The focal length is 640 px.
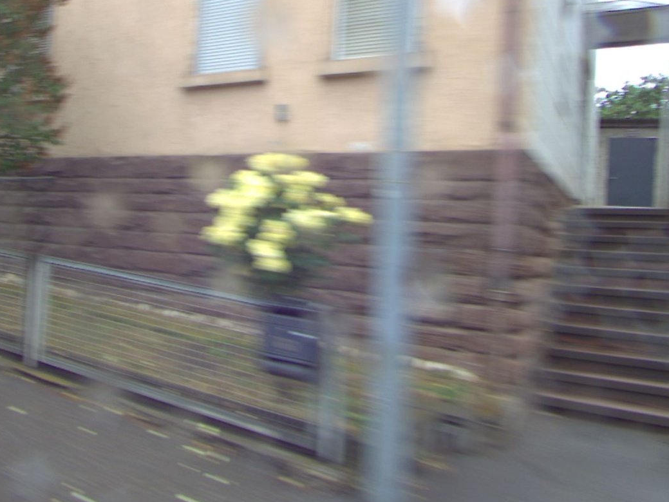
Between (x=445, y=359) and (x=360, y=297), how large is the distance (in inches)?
35.2

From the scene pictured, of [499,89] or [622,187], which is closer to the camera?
[499,89]

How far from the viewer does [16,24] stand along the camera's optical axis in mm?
5437

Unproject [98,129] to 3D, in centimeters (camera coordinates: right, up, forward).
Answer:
(-282, 140, 728)

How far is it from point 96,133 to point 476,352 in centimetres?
491

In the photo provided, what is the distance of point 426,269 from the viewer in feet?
18.5

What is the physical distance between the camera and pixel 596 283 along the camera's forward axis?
22.7 feet

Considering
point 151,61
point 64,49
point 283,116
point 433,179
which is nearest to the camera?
point 433,179

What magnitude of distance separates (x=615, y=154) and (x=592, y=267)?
10.6m

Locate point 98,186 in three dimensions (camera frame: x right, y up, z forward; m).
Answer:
(-2.77, 0.73, 7.18)

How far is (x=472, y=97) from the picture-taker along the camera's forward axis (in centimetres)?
559

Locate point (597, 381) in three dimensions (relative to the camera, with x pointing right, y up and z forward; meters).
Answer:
(2.11, -1.01, 5.52)

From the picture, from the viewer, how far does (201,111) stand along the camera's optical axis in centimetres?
666

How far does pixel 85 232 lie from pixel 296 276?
4208mm

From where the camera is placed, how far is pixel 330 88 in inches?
239

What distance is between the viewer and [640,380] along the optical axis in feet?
18.0

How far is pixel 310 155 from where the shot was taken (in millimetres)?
6108

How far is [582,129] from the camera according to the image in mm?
10304

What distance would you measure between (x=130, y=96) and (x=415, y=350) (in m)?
4.21

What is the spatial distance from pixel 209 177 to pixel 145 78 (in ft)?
4.88

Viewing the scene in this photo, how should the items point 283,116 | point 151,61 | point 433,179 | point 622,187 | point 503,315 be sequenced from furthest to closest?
point 622,187 > point 151,61 > point 283,116 > point 433,179 > point 503,315

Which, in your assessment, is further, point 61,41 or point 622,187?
point 622,187

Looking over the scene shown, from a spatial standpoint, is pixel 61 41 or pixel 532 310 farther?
pixel 61 41
